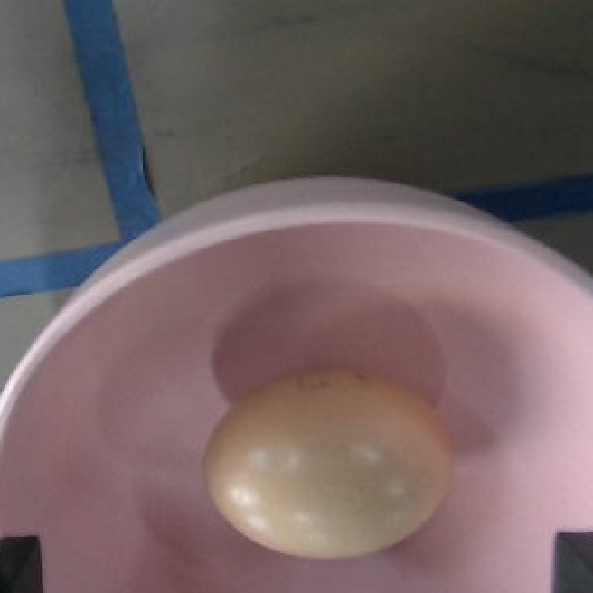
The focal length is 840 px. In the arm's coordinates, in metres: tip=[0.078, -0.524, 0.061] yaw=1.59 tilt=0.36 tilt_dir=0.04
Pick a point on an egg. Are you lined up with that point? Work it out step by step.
Egg: at (328, 463)
Where the gripper would land: (282, 462)
Offset right in the picture ≈ 0.010 m
Offset up in the picture ≈ 0.000 m
Picture right, in the arm's axes = (cos(yaw), sin(yaw)) = (cos(1.59), sin(1.59)) = (-0.019, 1.000)
Picture up, in the arm's axes = (-sin(yaw), cos(yaw)) = (-1.000, -0.019)
Move = offset right * picture right + offset up * picture up = 0.010 * (-0.019, 1.000) + 0.000 * (-1.000, -0.019) = (0.000, 0.010) m
Target = tip + move = (0.078, -0.524) + (0.000, 0.010) = (0.078, -0.514) m
Length of the move = sqrt(0.000^2 + 0.010^2) = 0.010 m
Lined up (within 0.02 m)? 0.010 < 0.02, so yes
